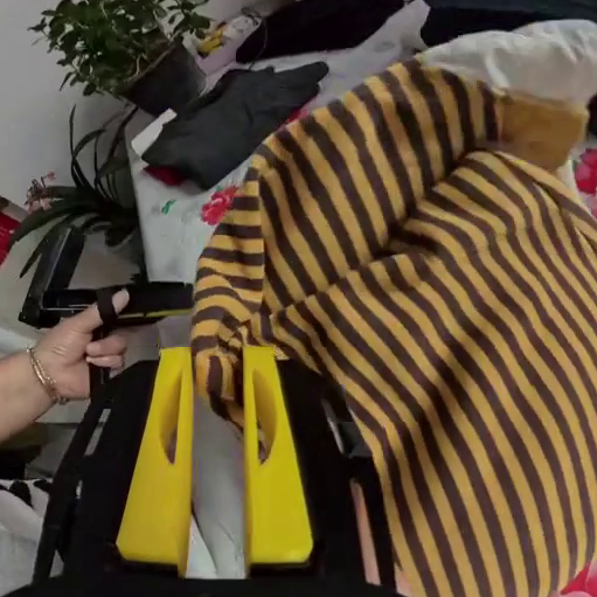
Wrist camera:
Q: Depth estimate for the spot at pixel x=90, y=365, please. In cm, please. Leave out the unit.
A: 26.3
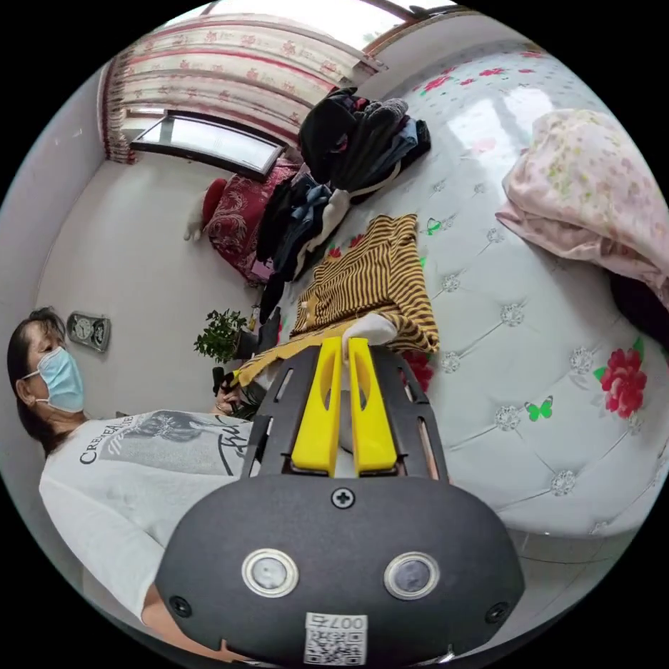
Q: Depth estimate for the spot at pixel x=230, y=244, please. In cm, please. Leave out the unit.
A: 140.2
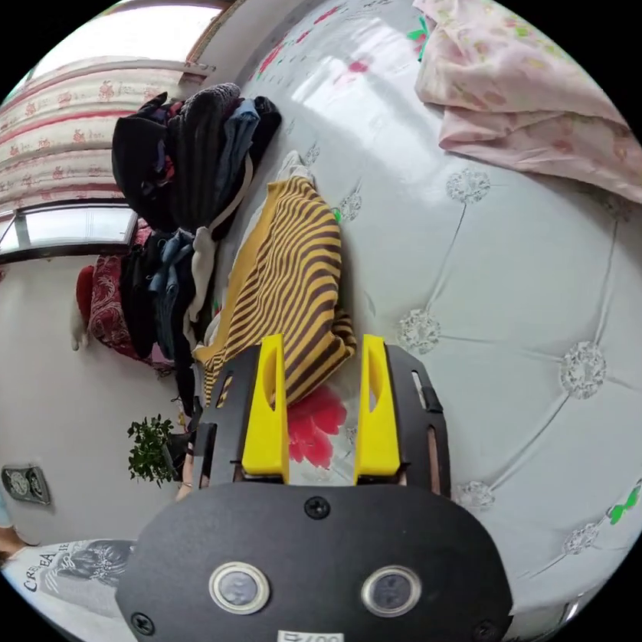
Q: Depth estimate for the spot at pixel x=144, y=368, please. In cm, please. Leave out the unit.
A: 124.3
